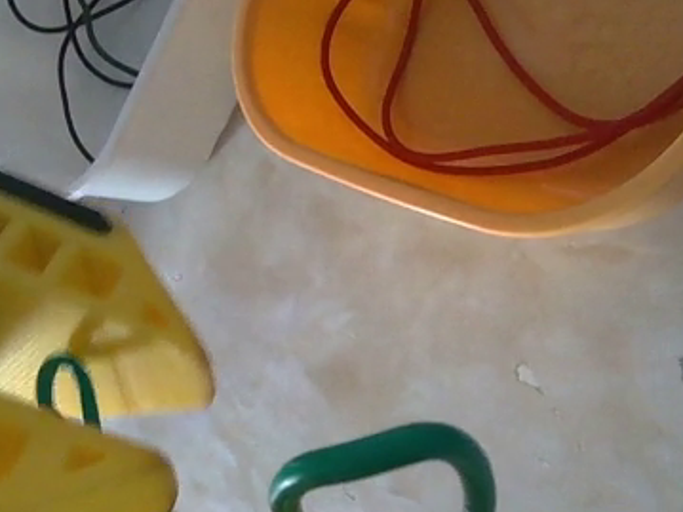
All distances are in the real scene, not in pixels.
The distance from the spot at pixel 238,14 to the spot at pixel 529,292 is 14 cm.
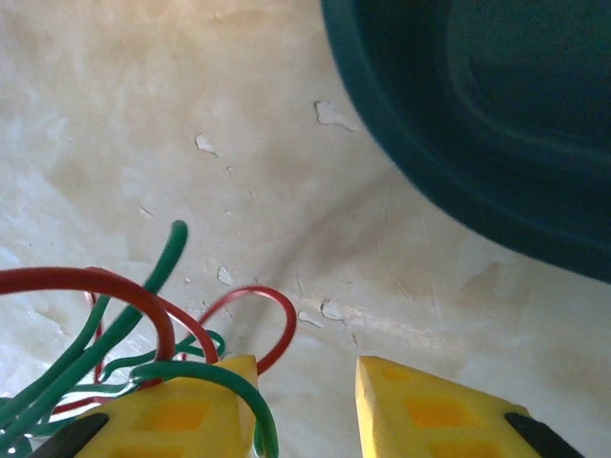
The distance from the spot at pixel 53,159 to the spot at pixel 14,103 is 3 cm.
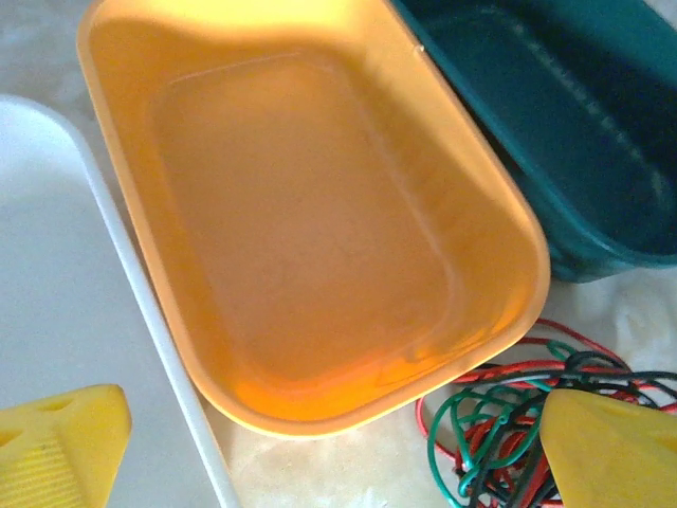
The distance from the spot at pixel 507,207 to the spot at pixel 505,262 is 3 cm.
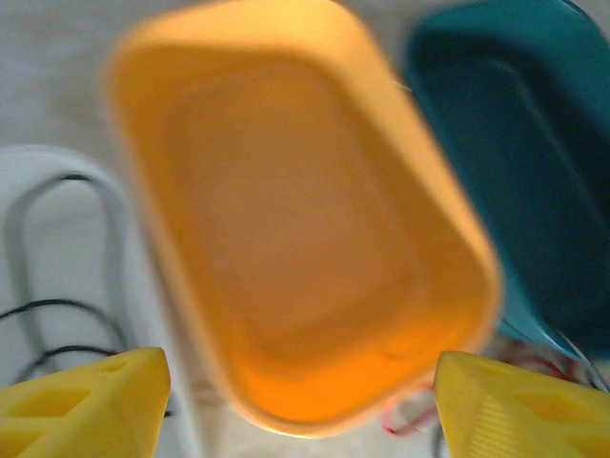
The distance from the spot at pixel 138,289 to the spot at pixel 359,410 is 15 cm.
